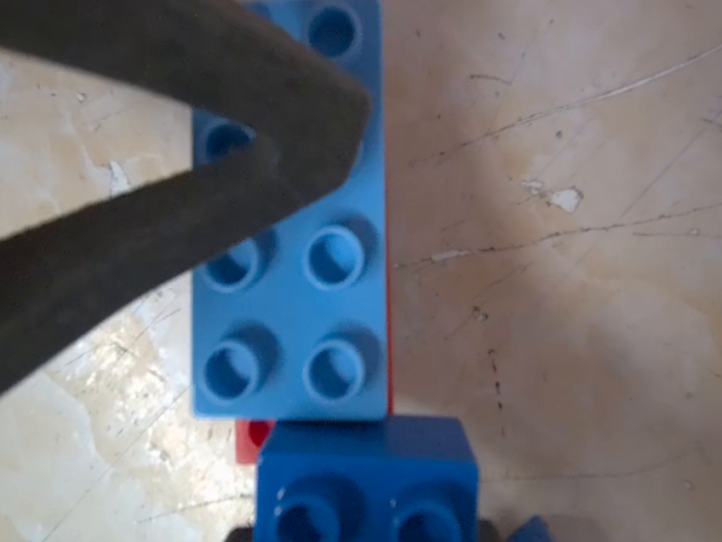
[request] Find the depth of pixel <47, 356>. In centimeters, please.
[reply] 6.4 centimeters
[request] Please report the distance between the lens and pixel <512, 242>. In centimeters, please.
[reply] 14.9 centimeters
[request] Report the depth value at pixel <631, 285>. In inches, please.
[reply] 5.8 inches
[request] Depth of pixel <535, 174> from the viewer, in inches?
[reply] 5.9 inches
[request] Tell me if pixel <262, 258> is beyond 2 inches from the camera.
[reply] yes
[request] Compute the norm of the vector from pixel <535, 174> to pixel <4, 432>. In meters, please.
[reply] 0.158 meters
